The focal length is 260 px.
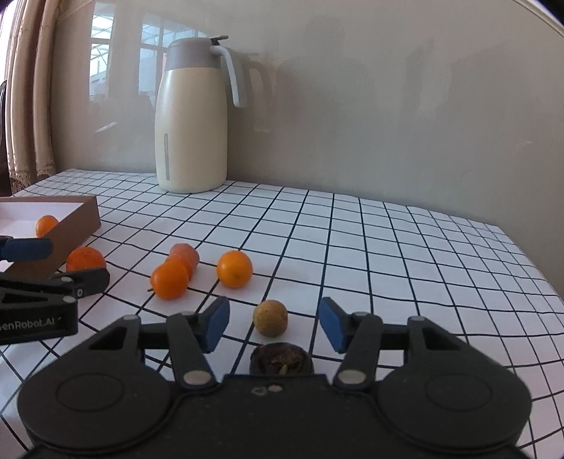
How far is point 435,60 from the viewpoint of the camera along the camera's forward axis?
32.8cm

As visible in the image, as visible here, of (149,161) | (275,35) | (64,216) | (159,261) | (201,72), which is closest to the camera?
(159,261)

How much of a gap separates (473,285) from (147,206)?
0.477 meters

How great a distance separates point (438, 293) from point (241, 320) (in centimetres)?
20.4

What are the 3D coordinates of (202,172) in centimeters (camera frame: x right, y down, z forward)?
(-12.6, -11.6, 42.4)

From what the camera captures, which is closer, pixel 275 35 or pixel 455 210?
pixel 275 35

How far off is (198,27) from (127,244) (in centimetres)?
45.5

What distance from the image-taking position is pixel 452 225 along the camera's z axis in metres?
0.400

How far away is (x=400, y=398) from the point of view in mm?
47

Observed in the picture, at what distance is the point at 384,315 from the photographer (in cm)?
21.3

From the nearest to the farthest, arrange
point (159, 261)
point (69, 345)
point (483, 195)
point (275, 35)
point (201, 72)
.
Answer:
point (69, 345) < point (159, 261) < point (201, 72) < point (275, 35) < point (483, 195)

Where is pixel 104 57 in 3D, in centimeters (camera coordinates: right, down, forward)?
(-45.2, -48.0, 44.8)

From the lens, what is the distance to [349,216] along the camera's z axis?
394mm

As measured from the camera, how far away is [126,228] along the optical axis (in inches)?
12.60

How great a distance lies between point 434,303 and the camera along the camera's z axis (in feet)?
0.738

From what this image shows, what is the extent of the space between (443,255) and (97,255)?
411 millimetres

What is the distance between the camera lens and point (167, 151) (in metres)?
0.395

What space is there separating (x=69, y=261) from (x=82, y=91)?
64.7 centimetres

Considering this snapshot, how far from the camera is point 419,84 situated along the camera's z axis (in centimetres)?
36.2

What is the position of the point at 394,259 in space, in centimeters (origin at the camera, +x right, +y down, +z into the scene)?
(14.2, 2.3, 29.3)

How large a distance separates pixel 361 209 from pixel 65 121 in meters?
0.870

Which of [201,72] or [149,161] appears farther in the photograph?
[149,161]

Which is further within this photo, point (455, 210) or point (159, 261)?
point (455, 210)
